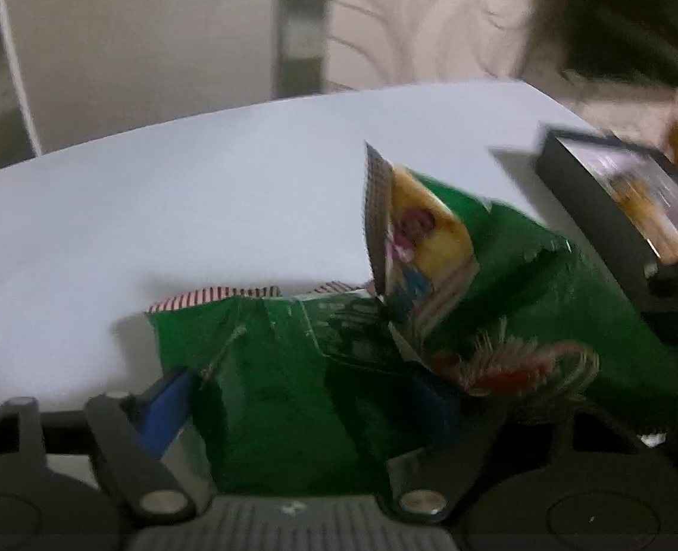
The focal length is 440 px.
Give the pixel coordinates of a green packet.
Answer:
(265, 370)

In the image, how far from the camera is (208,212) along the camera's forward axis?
28.2cm

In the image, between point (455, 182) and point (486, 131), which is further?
point (486, 131)

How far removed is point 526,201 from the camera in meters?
0.338

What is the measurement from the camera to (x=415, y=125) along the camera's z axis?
405 millimetres

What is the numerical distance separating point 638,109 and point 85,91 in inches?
52.17

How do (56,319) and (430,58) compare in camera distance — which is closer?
(56,319)

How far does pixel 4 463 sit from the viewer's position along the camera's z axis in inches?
2.21

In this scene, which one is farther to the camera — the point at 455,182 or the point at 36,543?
the point at 455,182

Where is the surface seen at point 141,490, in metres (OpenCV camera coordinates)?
(-0.031, 0.035, 0.060)

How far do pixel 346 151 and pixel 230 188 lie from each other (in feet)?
0.345

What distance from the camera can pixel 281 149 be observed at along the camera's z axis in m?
0.346

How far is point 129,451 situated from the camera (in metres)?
0.071

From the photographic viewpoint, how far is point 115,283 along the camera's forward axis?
0.231 m

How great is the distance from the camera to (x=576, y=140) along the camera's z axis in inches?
14.46

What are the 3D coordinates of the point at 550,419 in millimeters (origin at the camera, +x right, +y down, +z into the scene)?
(46, 31, 84)

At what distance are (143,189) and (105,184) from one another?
1.34 inches

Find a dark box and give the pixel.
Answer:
(626, 200)

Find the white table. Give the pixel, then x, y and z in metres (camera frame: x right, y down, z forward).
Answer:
[110,234], at (-0.146, -0.027, 0.257)

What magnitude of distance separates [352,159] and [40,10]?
329 millimetres
